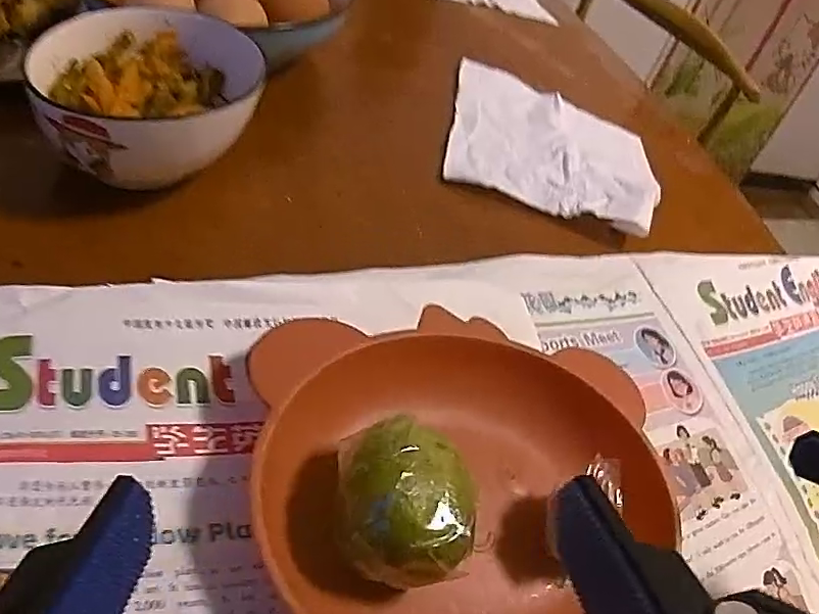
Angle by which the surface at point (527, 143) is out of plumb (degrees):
85
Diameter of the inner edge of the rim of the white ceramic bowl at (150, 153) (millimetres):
109
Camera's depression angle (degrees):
45
